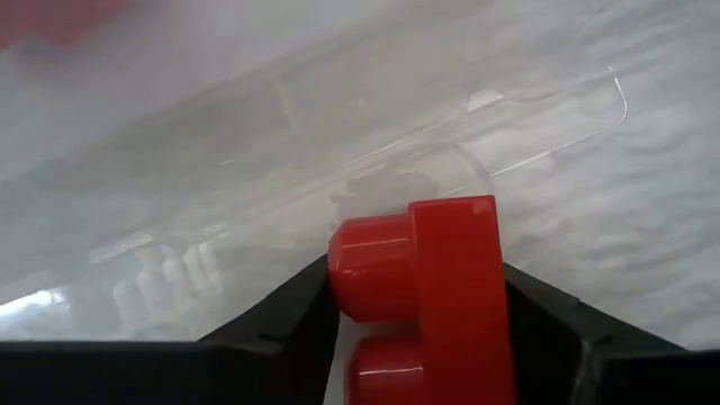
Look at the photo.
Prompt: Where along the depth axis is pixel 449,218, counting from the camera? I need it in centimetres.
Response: 8.0 cm

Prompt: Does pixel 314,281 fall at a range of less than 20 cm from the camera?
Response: Yes

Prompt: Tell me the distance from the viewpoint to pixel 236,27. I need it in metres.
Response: 0.108 m

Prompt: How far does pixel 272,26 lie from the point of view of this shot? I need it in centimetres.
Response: 10.8 cm

